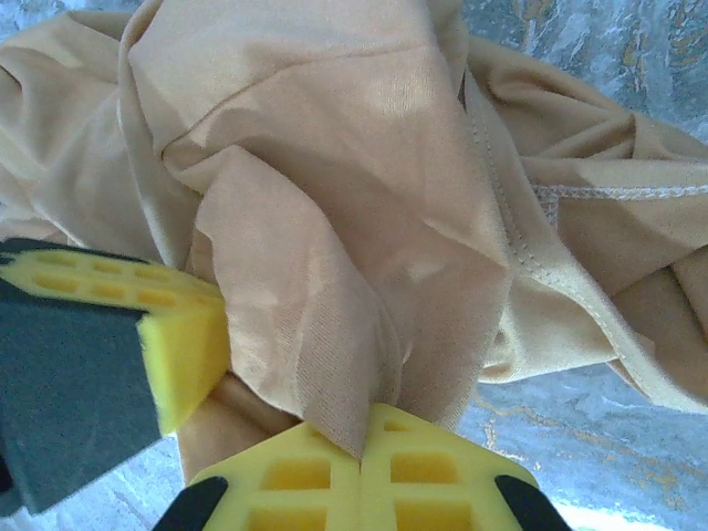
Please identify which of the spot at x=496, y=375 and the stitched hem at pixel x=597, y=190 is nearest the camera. The stitched hem at pixel x=597, y=190, it seems.
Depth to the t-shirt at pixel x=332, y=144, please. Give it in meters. 0.117m.
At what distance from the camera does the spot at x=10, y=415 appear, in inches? Looks like 3.7in.
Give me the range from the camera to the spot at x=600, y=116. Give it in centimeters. 12.9cm from the camera.
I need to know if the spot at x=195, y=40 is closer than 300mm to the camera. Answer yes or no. yes
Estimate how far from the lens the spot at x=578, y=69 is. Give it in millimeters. The spot at x=578, y=69 sits about 141mm away.
